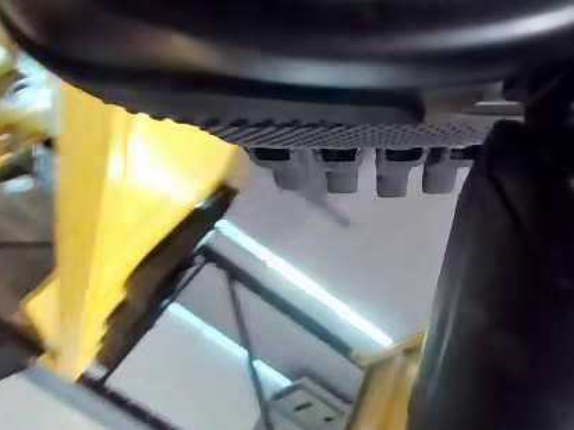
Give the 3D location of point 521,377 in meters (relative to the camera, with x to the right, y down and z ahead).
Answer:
(0.031, 0.022, 0.050)

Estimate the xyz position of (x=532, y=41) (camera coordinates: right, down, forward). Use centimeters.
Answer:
(2.7, -2.0, 4.3)

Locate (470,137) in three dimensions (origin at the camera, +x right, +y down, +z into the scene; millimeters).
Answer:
(35, -15, 75)

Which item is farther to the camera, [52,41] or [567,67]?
[52,41]

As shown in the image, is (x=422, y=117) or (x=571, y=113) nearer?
(x=571, y=113)

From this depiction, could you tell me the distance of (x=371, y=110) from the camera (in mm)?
62

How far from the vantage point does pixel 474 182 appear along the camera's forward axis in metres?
0.060

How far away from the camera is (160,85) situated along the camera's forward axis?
6.7 centimetres

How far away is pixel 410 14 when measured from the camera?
4.7 cm

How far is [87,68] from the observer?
6.7 centimetres

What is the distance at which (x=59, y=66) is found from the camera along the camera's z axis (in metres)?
0.068

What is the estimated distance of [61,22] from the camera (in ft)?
0.200

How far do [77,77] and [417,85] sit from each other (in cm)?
5.0

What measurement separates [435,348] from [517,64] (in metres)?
0.052

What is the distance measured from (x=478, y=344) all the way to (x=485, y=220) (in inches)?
0.73

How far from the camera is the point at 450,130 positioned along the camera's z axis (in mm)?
71

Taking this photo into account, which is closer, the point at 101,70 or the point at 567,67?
the point at 567,67

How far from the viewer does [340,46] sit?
0.174ft

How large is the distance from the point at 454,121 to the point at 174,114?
4.7cm

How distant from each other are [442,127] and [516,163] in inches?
0.89
